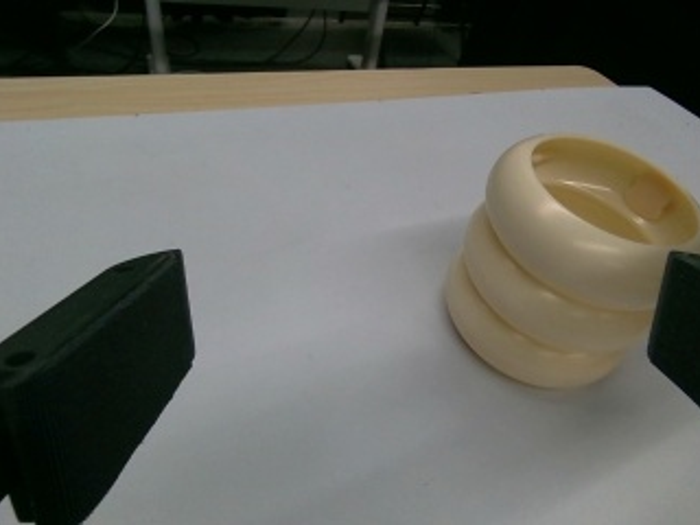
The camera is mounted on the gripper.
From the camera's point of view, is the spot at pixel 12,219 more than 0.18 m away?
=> yes
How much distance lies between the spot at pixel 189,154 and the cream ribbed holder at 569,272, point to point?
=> 0.258 m
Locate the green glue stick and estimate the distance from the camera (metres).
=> I'd need a view that shows the green glue stick, and this one doesn't.
